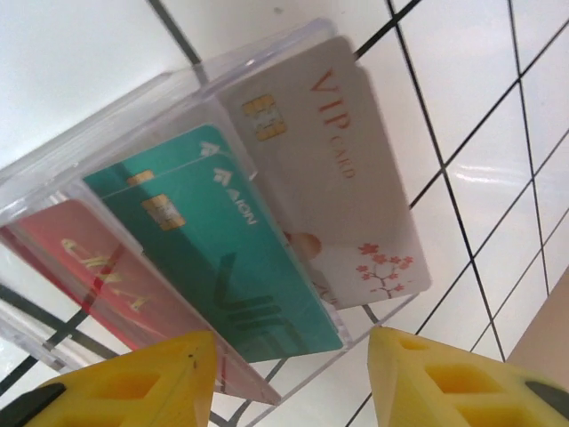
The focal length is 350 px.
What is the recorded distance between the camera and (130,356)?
7.5 centimetres

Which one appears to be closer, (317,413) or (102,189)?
(102,189)

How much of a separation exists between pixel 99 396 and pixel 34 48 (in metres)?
0.10

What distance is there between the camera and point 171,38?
12.1 cm

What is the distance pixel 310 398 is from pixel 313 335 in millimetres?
121

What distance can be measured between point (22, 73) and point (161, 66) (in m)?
0.04

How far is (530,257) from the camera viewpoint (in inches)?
13.99

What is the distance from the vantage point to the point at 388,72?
0.594 feet

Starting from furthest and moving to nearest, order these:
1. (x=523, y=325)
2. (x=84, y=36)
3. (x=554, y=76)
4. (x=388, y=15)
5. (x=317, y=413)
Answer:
(x=523, y=325)
(x=554, y=76)
(x=317, y=413)
(x=388, y=15)
(x=84, y=36)

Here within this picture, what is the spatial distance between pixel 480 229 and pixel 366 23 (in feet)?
0.63

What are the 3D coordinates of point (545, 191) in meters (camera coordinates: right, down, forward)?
(0.251, -0.024, 0.333)

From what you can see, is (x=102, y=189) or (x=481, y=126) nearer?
(x=102, y=189)

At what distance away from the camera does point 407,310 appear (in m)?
0.25

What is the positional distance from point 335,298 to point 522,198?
269 mm

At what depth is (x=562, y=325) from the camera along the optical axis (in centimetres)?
43.0

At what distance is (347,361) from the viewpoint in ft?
0.74

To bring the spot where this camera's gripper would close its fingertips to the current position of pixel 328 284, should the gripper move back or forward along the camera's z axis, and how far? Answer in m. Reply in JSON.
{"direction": "forward", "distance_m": 0.029}

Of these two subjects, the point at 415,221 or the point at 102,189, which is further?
the point at 415,221

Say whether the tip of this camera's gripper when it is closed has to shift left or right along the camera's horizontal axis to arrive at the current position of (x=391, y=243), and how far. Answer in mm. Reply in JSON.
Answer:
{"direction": "right", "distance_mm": 32}

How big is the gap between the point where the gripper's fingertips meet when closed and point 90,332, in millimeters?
82

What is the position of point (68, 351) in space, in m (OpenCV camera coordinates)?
(-0.079, 0.049, 0.126)

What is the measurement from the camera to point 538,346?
0.42m

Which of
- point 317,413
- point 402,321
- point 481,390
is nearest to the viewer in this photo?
point 481,390

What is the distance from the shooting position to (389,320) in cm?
24.2

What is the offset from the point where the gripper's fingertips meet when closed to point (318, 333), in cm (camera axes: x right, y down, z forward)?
(1.0, 0.5, 2.5)

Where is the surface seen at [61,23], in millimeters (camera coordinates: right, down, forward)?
(-66, -58, 104)

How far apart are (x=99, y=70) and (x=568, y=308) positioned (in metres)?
0.56
